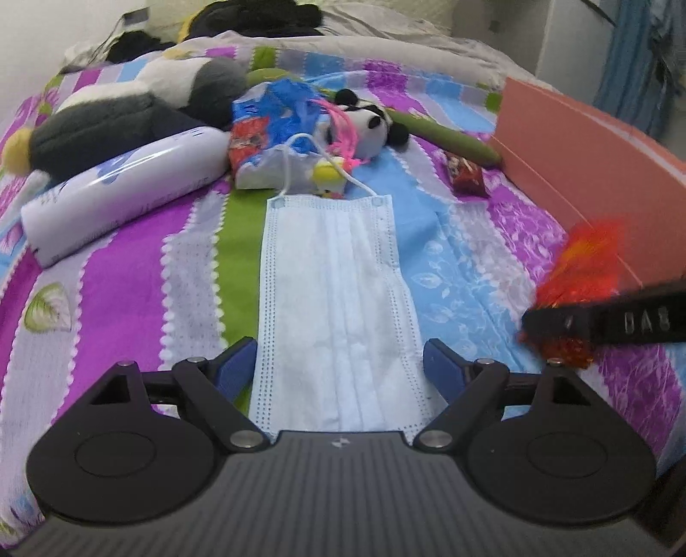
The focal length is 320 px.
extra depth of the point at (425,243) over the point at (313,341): 73 millimeters.
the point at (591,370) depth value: 151 millimeters.
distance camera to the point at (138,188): 221 millimeters.
